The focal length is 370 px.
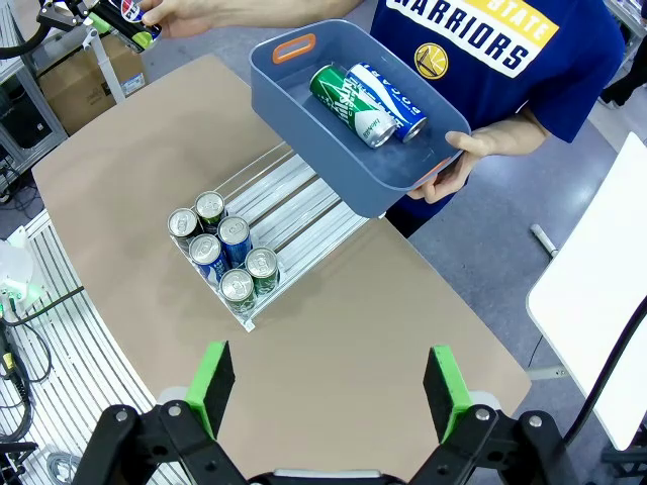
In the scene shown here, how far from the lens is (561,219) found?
1976mm

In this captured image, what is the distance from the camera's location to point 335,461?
23.32 inches

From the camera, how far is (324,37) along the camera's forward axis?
497 mm

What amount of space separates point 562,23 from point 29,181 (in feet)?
7.828

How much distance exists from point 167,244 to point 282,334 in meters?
0.298

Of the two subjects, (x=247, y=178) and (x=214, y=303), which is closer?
(x=214, y=303)

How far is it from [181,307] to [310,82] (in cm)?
46.6

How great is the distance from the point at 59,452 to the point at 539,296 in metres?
1.230

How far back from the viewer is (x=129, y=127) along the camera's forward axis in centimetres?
78.2

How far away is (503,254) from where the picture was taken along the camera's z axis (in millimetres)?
1836

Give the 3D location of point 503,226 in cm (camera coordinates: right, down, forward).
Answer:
(104.2, -15.3, 189.6)

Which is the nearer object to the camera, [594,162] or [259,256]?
[259,256]

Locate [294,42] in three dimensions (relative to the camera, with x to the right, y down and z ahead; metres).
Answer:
(-0.039, -0.308, 0.469)

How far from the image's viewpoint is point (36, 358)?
68.3cm

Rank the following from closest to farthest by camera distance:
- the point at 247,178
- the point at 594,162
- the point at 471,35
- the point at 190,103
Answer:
1. the point at 471,35
2. the point at 247,178
3. the point at 190,103
4. the point at 594,162

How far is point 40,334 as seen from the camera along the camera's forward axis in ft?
2.312

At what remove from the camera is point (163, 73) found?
75.48 inches

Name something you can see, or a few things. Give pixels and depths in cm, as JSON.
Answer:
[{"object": "green can", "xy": [341, 93], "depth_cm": 46.8}, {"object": "blue can", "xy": [385, 101], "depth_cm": 46.8}]
